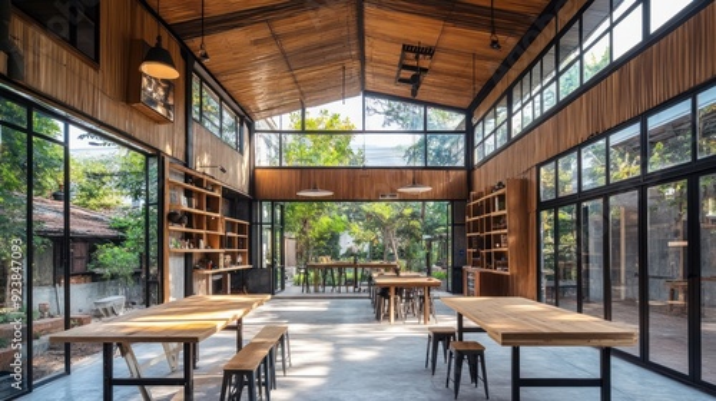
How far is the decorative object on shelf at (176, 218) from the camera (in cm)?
733.2
